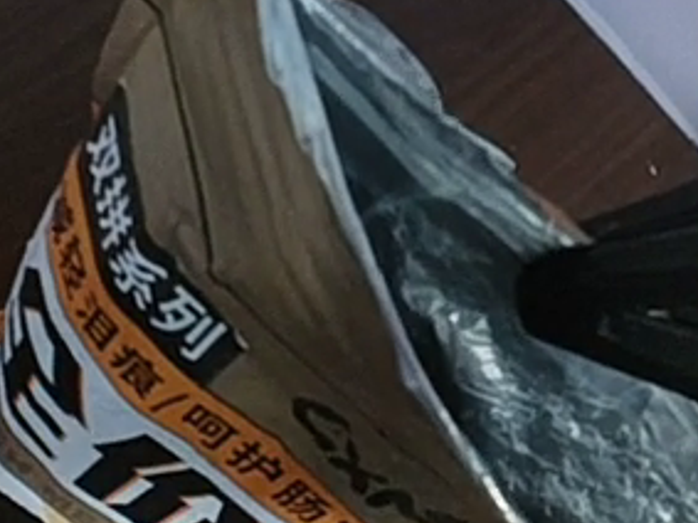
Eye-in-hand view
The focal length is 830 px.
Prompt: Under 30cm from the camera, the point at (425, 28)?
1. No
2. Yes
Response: 1

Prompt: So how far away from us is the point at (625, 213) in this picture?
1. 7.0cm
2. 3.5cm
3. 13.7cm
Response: 3

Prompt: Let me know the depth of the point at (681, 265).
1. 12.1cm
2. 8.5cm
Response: 1

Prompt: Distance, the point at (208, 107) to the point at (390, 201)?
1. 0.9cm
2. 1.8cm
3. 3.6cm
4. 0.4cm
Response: 3

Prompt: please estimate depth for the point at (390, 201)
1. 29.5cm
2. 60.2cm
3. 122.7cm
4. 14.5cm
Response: 4

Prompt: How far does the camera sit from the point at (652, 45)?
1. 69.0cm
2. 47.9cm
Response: 1

